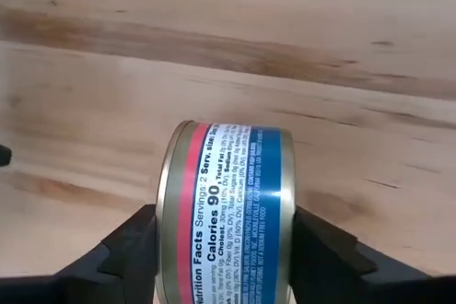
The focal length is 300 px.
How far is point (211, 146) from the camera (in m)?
0.101
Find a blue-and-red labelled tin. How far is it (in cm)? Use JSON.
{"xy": [226, 188], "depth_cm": 9.2}
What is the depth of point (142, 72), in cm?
17.7
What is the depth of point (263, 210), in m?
0.090
